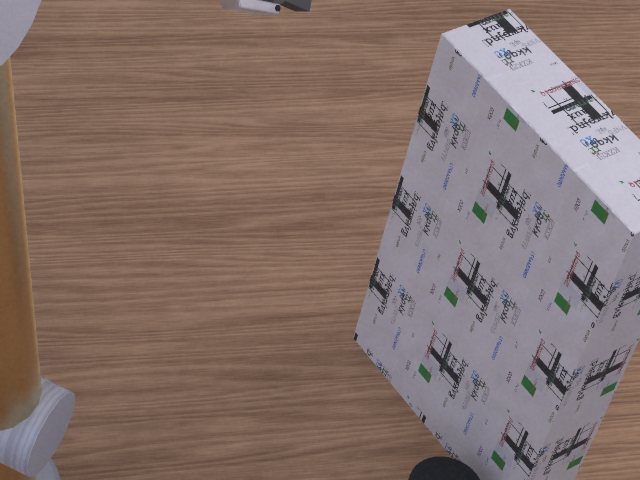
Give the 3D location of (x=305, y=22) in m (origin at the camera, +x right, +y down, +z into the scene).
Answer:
(-0.012, -0.183, 1.625)

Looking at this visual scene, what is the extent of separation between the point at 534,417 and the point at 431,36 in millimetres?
490

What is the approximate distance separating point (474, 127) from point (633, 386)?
32.0cm

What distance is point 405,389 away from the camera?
1.37 m

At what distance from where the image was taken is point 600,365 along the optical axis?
1.21 meters

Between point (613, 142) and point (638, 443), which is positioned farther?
point (638, 443)

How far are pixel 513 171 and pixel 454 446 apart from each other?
250 mm

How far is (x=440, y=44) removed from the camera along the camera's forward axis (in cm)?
118.9

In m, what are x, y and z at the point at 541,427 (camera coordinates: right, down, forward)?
(0.142, 0.120, 1.242)

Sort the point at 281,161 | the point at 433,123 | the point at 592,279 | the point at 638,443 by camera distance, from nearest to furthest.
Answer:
1. the point at 592,279
2. the point at 433,123
3. the point at 638,443
4. the point at 281,161

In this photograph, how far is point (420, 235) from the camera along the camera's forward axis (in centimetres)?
128.2

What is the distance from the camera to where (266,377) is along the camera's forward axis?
1.37m

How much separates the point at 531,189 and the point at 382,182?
36.1cm

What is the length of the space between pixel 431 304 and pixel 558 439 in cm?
12.5

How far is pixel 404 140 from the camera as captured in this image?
1551 millimetres

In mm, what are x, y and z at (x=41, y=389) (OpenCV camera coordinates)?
(-166, 89, 1154)

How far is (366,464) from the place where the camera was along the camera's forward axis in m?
1.33

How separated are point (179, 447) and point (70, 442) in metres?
0.07

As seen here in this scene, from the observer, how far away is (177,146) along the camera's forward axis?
1503mm

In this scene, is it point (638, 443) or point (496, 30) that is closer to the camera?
point (496, 30)

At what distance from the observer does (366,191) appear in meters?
1.51

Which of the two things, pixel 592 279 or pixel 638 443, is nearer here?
pixel 592 279

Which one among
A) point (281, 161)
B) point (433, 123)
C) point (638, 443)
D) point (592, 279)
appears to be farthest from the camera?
point (281, 161)
